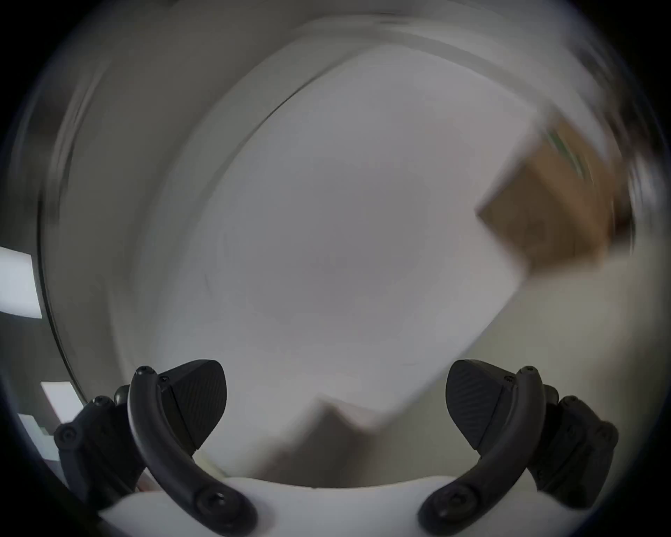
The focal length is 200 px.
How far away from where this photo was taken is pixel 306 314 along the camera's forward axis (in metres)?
1.303

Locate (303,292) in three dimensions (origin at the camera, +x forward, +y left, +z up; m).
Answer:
(1.304, 0.217, -0.156)

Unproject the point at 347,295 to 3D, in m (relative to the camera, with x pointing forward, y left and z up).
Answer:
(1.222, -0.072, -0.164)

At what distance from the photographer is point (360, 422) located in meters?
1.110

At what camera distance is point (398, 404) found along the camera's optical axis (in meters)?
1.028

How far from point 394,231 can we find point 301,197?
68.1 cm

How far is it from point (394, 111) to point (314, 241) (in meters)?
1.190

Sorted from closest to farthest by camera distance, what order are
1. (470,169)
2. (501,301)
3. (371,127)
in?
1. (501,301)
2. (470,169)
3. (371,127)

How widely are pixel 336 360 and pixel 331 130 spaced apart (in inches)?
65.77

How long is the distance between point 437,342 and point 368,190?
40.00 inches

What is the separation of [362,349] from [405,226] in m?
0.791

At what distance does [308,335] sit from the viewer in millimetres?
1296

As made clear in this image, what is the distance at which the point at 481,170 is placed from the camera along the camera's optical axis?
93.2 cm

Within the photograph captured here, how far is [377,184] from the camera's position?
3.910 ft

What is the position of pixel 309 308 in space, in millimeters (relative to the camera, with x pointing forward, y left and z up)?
(1299, 178, -260)

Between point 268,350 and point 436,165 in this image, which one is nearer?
point 436,165

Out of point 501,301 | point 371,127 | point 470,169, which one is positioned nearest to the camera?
point 501,301

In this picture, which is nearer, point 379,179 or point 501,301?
point 501,301

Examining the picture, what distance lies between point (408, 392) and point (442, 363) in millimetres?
278

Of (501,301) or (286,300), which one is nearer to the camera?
(501,301)

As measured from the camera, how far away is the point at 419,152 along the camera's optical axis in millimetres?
1098

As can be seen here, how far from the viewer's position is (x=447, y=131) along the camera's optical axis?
1.019 m

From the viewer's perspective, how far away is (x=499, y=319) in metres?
0.839
